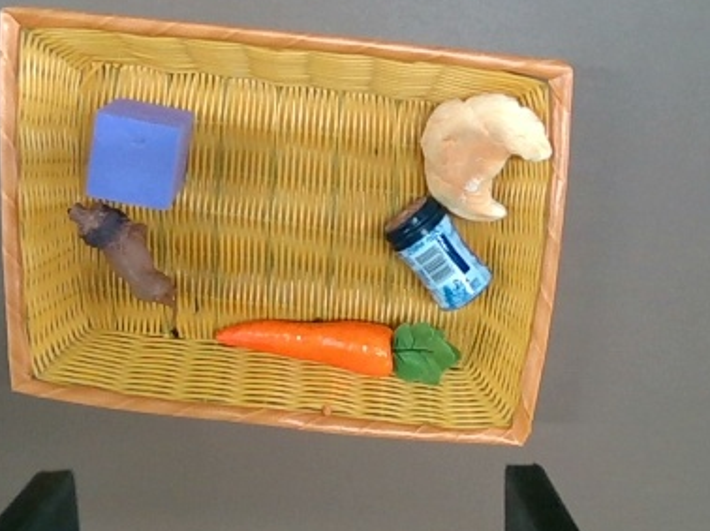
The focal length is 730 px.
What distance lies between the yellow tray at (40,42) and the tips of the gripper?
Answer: Distance is 17.0 inches.
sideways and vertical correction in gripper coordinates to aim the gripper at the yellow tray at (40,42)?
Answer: You'd move 7.7 inches to the left and 5.4 inches up.
